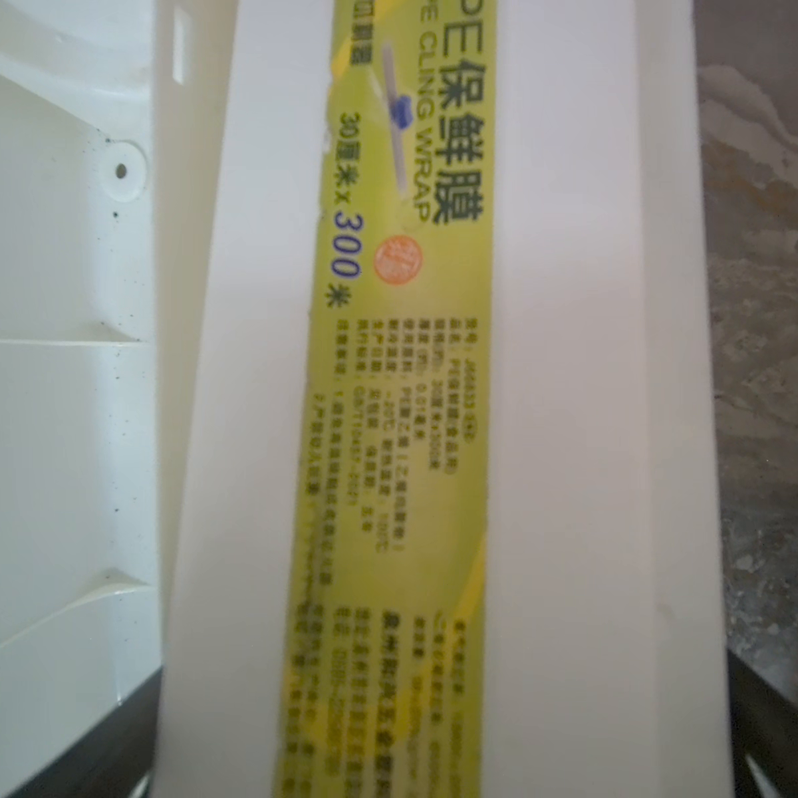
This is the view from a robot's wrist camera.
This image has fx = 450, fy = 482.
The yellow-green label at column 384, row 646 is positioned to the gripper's left.
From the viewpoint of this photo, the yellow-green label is 65 mm away.
